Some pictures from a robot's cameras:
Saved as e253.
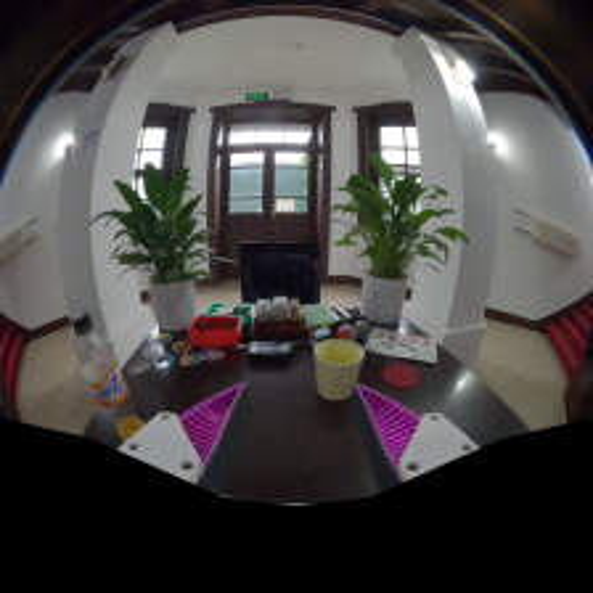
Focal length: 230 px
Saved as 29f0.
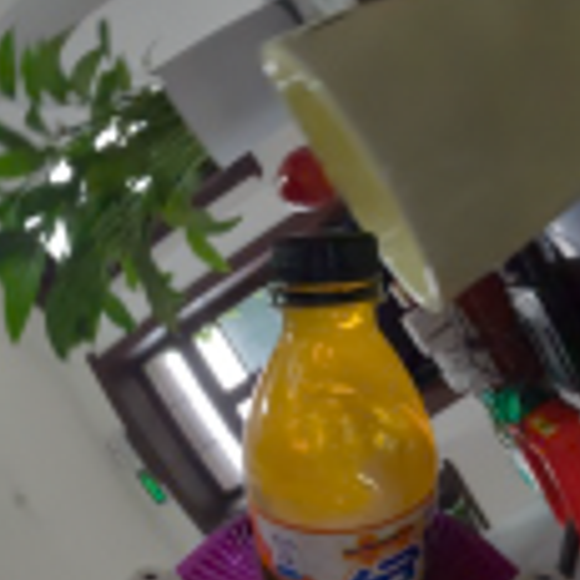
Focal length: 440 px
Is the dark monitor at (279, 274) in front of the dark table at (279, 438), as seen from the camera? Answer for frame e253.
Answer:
no
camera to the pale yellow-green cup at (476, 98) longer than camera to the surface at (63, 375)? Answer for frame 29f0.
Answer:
no
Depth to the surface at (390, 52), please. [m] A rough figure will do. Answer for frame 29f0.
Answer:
0.09 m
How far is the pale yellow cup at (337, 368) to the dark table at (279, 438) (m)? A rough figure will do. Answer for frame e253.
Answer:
0.16 m
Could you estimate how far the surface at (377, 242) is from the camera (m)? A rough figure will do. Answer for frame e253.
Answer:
0.73 m
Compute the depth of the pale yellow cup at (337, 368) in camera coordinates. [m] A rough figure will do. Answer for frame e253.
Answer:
0.38 m
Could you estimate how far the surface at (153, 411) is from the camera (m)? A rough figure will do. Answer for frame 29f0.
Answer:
3.84 m
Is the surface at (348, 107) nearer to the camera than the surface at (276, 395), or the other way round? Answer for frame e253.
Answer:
the surface at (276, 395)
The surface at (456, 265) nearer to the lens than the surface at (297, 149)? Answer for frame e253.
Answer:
yes
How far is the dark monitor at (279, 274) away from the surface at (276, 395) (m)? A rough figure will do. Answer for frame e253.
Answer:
0.78 m
